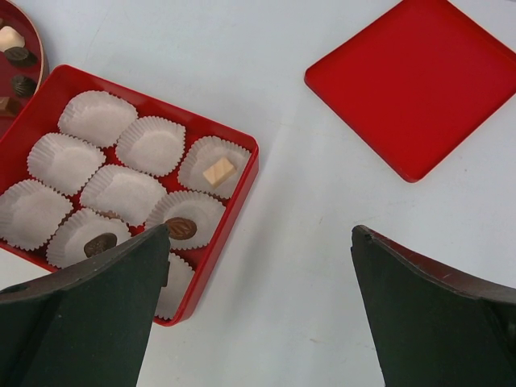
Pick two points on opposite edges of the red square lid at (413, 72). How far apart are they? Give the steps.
Real size ~ 20.0 cm
Edges: (371, 25), (469, 133)
Apparent size = sqrt((469 - 371)**2 + (133 - 25)**2) = 146 px
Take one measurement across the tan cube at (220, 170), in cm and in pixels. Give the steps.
Real size ~ 3.2 cm
Edges: (208, 181), (230, 163)
Apparent size = sqrt((230 - 208)**2 + (181 - 163)**2) = 28 px
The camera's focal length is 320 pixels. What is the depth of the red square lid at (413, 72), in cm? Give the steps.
Depth = focal length * real size / apparent size = 320 * 20.0 / 146 = 43.8 cm
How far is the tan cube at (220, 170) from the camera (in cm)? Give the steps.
Depth = focal length * real size / apparent size = 320 * 3.2 / 28 = 36.6 cm
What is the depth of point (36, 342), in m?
0.063
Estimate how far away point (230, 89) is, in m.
0.414
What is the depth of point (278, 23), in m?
0.448
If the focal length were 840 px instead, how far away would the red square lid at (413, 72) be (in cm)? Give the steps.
Depth = focal length * real size / apparent size = 840 * 20.0 / 146 = 115.1 cm
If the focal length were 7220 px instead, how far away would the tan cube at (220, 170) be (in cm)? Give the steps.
Depth = focal length * real size / apparent size = 7220 * 3.2 / 28 = 825.1 cm
